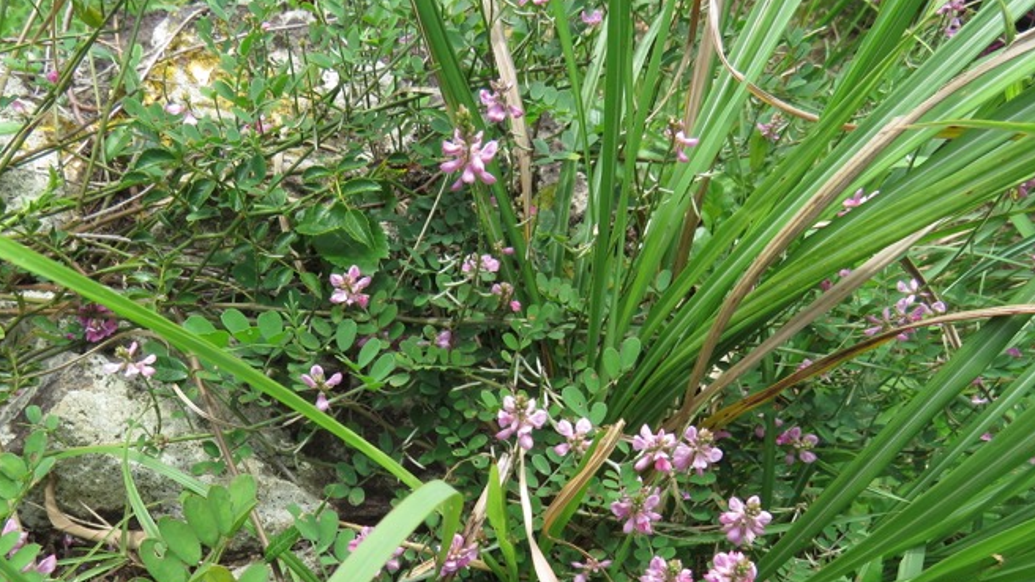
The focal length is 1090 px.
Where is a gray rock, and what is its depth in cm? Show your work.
Location: (138, 429)
Edges: (2, 407), (314, 505)
Size in the image = √((314 − 2)² + (505 − 407)²) = 327 px
Physical size ≈ 14.6 cm
Distance = focal length × physical size / size in the image = 1090 × 14.6 / 327 = 48.7 cm
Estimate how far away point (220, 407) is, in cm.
49.0
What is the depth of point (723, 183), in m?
0.560
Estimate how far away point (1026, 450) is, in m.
0.405
